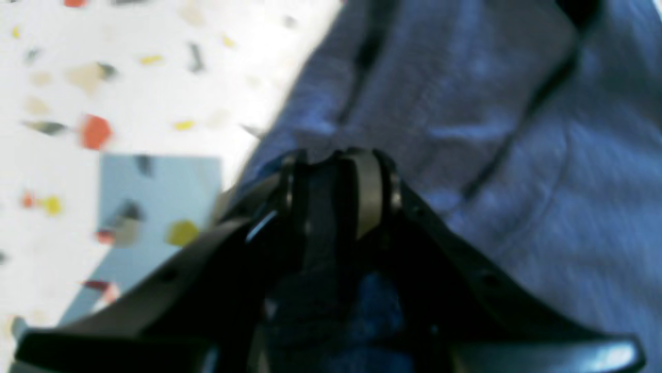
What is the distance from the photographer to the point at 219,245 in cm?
7.1

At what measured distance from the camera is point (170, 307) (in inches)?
2.10

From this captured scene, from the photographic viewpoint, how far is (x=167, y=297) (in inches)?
2.18

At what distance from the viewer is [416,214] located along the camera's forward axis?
85mm

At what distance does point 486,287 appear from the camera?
6.0 cm

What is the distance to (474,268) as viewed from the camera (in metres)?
0.065

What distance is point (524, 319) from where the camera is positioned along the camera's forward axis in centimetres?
5.2
